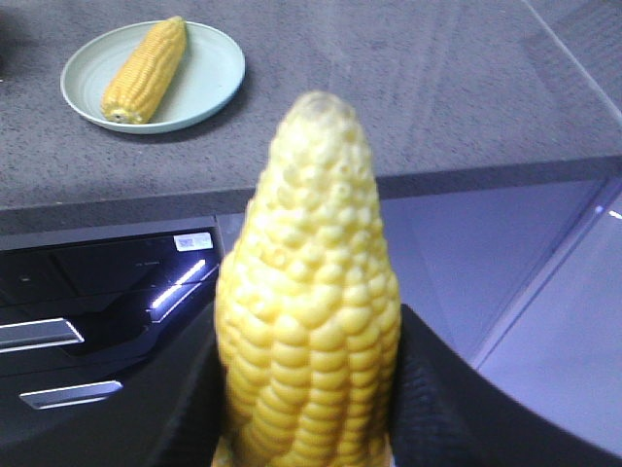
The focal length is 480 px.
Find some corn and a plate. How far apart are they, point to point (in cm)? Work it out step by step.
Corn: pixel (132, 96), depth ≈ 47.4 cm
Plate: pixel (208, 78), depth ≈ 55.1 cm
Gap across the image ≈ 7.1 cm
Depth gap = 55.1 − 47.4 = 7.7 cm
Straight-line distance = √(gap across the image² + depth gap²) = √(7.1² + 7.7²) = 10.5 cm
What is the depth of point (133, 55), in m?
0.516
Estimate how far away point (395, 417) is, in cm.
10.3
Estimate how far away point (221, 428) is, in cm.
10.3
